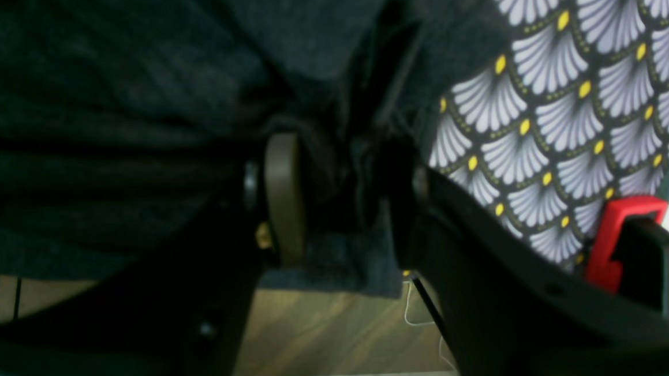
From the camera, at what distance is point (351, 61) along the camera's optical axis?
0.313 feet

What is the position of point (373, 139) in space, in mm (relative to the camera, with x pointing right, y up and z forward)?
(13, 16, 105)

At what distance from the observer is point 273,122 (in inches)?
3.97

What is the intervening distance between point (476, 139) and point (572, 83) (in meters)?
0.043

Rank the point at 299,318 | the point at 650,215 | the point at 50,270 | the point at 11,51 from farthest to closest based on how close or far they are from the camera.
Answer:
the point at 299,318 > the point at 650,215 > the point at 50,270 > the point at 11,51

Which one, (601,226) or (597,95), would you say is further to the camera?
(601,226)

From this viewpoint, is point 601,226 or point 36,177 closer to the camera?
point 36,177

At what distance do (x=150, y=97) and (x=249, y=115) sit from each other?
0.093 feet

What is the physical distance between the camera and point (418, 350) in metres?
1.237

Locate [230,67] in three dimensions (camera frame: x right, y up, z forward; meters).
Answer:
(-0.031, 0.036, 0.096)

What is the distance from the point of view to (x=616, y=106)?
12.8cm

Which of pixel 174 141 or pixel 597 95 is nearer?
pixel 174 141

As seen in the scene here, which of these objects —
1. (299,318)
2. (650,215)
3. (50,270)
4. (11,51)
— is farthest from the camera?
(299,318)

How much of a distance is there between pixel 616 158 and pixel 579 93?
4.2cm

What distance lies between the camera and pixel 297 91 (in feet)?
0.325

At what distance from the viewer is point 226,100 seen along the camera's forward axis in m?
0.098

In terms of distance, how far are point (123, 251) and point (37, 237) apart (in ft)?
0.087

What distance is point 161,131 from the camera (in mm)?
101

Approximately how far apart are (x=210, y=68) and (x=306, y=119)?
0.032 meters

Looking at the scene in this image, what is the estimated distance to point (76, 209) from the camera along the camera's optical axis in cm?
10.7

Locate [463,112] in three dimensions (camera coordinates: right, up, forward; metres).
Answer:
(0.052, 0.030, 0.124)

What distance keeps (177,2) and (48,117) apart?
2.06 inches

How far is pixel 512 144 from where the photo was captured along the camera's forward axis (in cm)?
13.1
